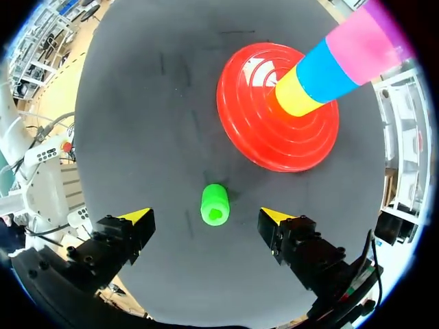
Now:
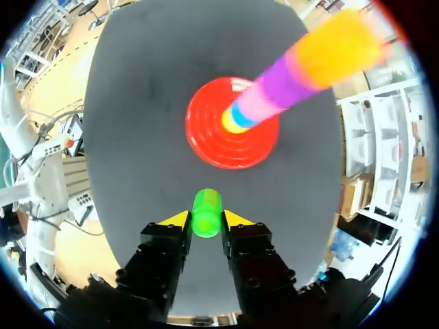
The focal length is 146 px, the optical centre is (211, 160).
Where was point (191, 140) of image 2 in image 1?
[228, 128]
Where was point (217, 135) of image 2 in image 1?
[269, 119]
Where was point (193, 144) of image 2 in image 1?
[231, 135]
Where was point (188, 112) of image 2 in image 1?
[222, 82]
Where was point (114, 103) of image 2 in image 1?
[110, 86]
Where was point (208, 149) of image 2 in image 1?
[259, 141]
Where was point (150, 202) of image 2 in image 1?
[164, 226]
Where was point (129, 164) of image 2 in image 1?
[130, 170]
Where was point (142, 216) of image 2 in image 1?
[153, 244]
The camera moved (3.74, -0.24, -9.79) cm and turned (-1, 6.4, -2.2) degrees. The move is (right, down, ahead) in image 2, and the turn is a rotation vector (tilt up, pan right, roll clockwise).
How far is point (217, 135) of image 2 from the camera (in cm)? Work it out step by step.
Same point in image 1: (269, 119)
Lens distortion: too large to triangulate
Estimated depth ≈ 23.7 cm
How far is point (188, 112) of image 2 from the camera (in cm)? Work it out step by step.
Same point in image 1: (222, 82)
Lens distortion: too large to triangulate
Estimated depth ≈ 23.2 cm
